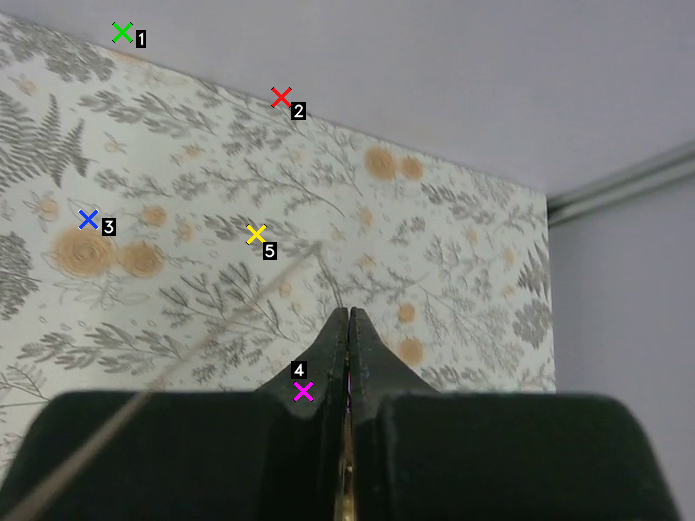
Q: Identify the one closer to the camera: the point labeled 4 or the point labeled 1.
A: That's the point labeled 4.
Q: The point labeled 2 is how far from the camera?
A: Depth: 41.5 cm.
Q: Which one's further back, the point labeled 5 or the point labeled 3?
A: Looks like the point labeled 5.
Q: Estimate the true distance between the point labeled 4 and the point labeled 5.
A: About 32.2 cm apart.
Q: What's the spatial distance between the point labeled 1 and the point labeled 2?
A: About 14.2 cm, straight-line.
